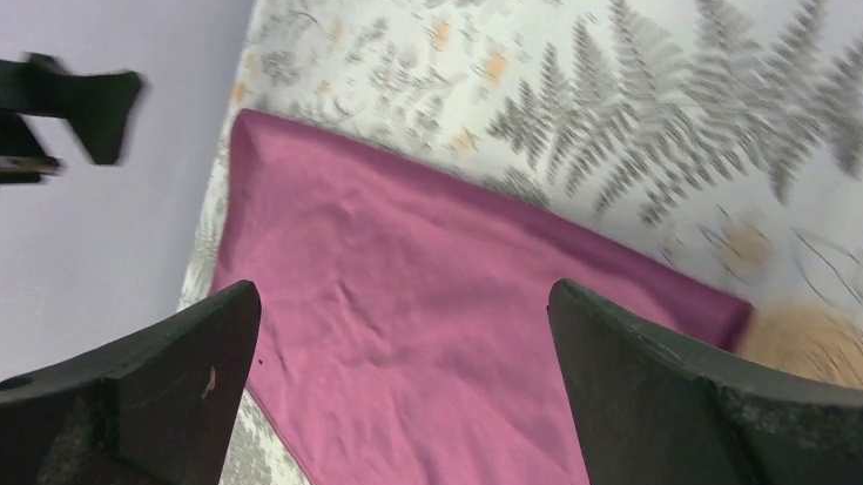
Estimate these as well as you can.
<question>Compute the distance along the gripper's forward axis from the finger tips to the thin cloth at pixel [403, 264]. Use centimeters. Reply in plain English.</question>
<answer>Approx. 10.1 centimetres.</answer>
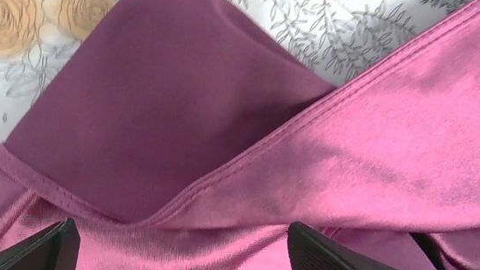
<question>Compute the distance along the gripper's forward axis from the finger tips to the cloth at pixel [414, 152]. Use centimeters. Reply in plain English.</question>
<answer>Approx. 3.3 centimetres.</answer>
